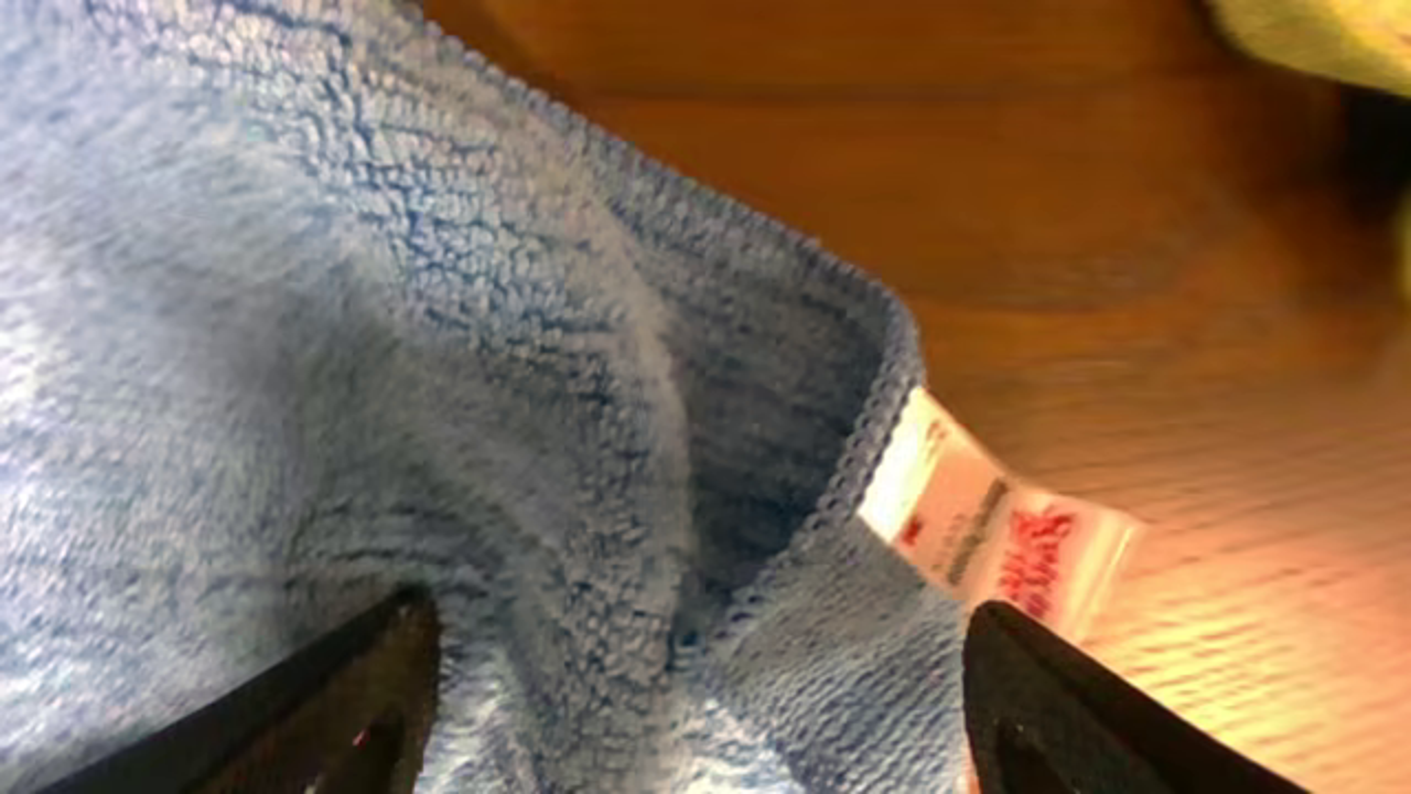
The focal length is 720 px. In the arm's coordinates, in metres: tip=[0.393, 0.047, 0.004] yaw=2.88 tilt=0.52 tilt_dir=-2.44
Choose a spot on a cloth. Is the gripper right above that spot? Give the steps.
Cloth: at (413, 349)
Spot straight below the gripper: (694, 652)
Error right in the picture: about -0.036 m
Error up in the picture: about 0.040 m
Picture right, in the arm's axes = (cos(yaw), sin(yaw)) = (cos(2.88), sin(2.88)) = (-0.966, 0.259)
Picture up, in the arm's axes = (-sin(yaw), cos(yaw)) = (-0.259, -0.966)
Move = error right * picture right + error up * picture up = -0.036 * (-0.966, 0.259) + 0.040 * (-0.259, -0.966) = (0.024, -0.048) m
Target = tip + move = (0.393, 0.047) + (0.024, -0.048) = (0.417, -0.001) m
Length of the move = sqrt(0.024^2 + (-0.048)^2) = 0.054 m
Lined up (within 0.02 m)? 0.054 >= 0.02, so no
